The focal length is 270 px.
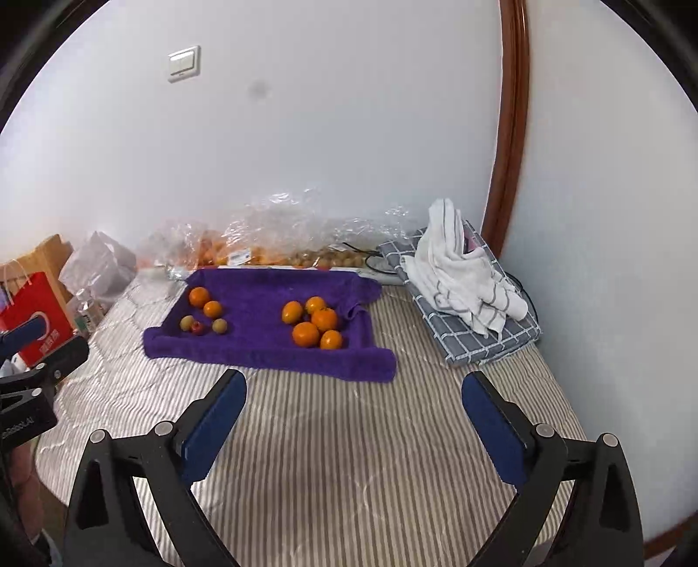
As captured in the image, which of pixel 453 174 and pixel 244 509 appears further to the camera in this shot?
pixel 453 174

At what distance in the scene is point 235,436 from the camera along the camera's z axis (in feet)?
0.895

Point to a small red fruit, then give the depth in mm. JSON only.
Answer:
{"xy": [197, 327], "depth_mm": 386}

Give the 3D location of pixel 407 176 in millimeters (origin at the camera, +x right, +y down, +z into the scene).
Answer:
(126, -284, 585)

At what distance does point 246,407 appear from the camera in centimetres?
30.9

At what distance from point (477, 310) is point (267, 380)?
1.111 feet

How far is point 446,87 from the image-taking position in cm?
45.3

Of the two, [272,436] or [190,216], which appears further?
[190,216]

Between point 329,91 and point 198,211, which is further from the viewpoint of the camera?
point 198,211

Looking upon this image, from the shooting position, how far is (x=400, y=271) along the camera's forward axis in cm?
49.3

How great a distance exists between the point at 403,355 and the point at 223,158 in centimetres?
56.9

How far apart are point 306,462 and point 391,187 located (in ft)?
1.896

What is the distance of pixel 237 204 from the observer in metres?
0.581

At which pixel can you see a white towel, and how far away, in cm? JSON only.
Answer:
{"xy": [463, 279], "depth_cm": 41.8}

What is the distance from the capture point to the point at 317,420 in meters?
0.306

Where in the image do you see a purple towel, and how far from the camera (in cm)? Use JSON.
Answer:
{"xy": [258, 349], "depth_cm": 34.6}

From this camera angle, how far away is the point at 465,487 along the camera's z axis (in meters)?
0.232

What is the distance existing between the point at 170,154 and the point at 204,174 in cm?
11.8

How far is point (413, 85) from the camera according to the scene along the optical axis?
17.83 inches

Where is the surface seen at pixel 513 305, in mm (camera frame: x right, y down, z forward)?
(280, 15, 412)
